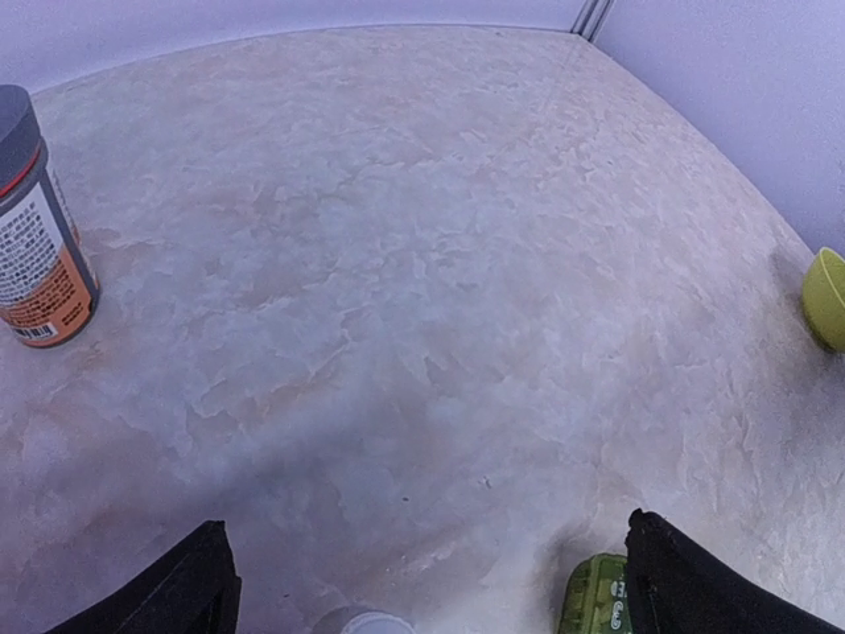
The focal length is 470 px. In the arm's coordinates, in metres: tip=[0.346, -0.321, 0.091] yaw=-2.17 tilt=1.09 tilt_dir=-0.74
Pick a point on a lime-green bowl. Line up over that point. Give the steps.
Lime-green bowl: at (823, 291)
Where the gripper would land: (373, 573)
Gap right in the picture ≈ 0.385 m
Gap up in the picture ≈ 0.182 m
Picture right, in the arm's axes = (cos(yaw), sin(yaw)) = (cos(-2.17), sin(-2.17)) = (-0.564, -0.826)
Picture up, in the arm's axes = (-sin(yaw), cos(yaw)) = (0.826, -0.564)
Move = gap right * picture right + gap up * picture up = 0.385 * (-0.564, -0.826) + 0.182 * (0.826, -0.564) = (-0.067, -0.421) m
Goal = tip + move = (0.346, -0.321) + (-0.067, -0.421) = (0.279, -0.742) m
Distance to move = sqrt((-0.067)^2 + (-0.421)^2) = 0.426 m
Lined up before the move (within 0.02 m)? 0.426 >= 0.02, so no
